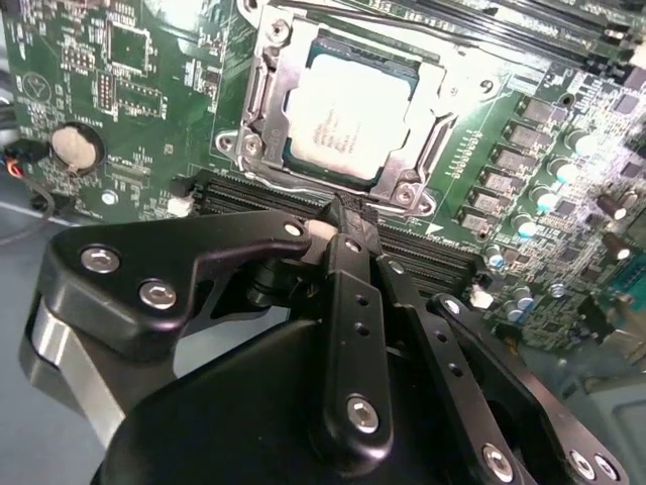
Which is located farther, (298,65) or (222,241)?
(298,65)

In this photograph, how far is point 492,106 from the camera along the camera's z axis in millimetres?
158

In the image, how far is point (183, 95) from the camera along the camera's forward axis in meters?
0.168

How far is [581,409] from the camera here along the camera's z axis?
174mm

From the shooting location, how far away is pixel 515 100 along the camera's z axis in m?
0.156

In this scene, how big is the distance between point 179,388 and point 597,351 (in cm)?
22.1

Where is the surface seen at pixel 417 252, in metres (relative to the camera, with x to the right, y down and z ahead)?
(0.047, 0.006, 0.196)

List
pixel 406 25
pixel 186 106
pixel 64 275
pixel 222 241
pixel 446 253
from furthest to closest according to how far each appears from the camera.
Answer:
pixel 446 253 → pixel 186 106 → pixel 406 25 → pixel 222 241 → pixel 64 275

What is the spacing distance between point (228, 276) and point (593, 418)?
0.169 m

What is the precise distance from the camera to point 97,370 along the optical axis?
63mm

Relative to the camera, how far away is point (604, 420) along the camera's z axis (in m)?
0.164

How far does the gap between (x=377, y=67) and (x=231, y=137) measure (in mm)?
68

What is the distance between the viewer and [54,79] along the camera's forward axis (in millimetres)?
169

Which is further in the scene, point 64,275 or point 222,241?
point 222,241

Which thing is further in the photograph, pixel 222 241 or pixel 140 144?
pixel 140 144

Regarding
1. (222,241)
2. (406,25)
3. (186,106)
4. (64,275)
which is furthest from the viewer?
(186,106)

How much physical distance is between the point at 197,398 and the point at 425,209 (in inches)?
5.83

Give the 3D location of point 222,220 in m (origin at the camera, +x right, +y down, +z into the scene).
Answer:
(-0.024, -0.005, 0.098)

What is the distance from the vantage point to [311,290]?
10.8 cm

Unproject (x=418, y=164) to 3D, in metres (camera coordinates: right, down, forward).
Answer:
(0.041, -0.032, 0.169)

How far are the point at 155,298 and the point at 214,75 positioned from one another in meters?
0.122

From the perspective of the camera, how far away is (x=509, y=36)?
14.3 cm

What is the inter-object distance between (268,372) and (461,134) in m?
0.134
